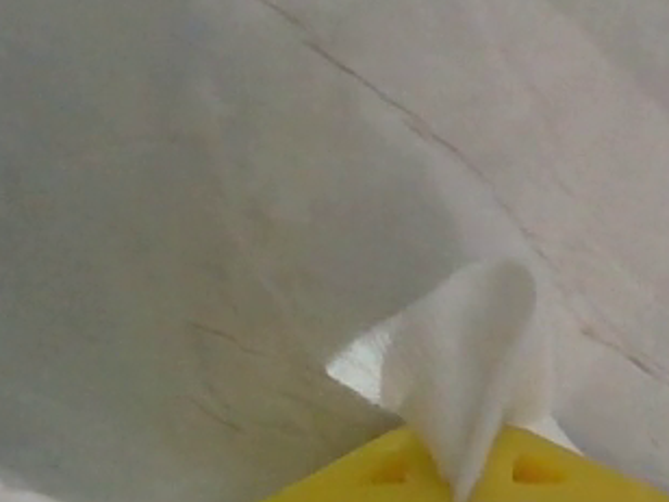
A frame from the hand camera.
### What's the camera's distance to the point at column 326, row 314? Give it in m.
About 0.093 m.

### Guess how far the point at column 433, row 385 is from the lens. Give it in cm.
About 9.8 cm.

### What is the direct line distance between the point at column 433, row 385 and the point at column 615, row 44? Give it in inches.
About 1.7 in.

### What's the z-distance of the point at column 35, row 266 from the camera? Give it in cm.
About 8.3 cm.

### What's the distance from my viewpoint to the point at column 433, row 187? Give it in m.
About 0.090 m.

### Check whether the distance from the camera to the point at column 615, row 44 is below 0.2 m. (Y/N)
Y.

